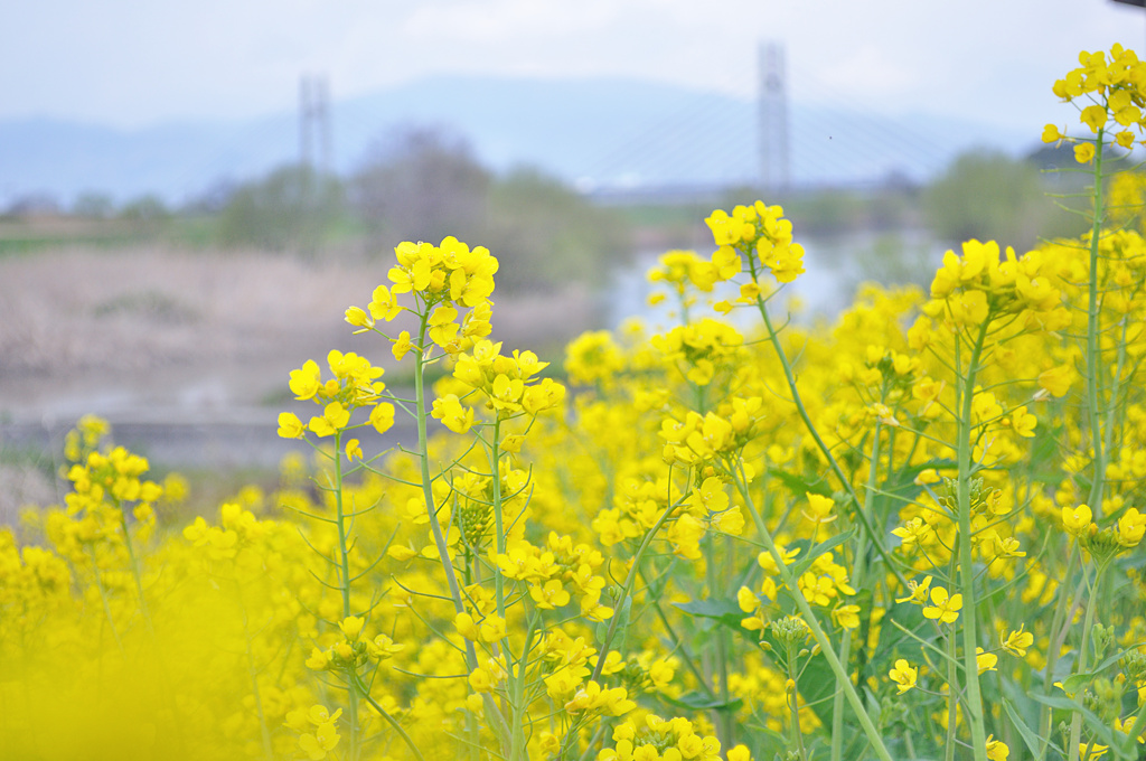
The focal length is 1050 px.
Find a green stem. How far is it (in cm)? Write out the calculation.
Position in the image: (438, 532)
Endpoints: (424, 312), (504, 745)
Size in the image = sqrt((504 - 424)^2 + (745 - 312)^2) = 440 px
Physical size: about 21.4 cm
Depth = focal length * physical size / size in the image = 1050 * 21.4 / 440 = 51.1 cm
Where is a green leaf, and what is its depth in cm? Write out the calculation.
Position in the image: (704, 702)
Endpoints: (661, 698), (743, 704)
Size in the image = sqrt((743 - 661)^2 + (704 - 698)^2) = 82 px
Physical size: about 4.6 cm
Depth = focal length * physical size / size in the image = 1050 * 4.6 / 82 = 58.9 cm
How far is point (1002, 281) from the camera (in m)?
0.487
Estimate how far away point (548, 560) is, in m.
0.500
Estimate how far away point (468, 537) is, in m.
0.528
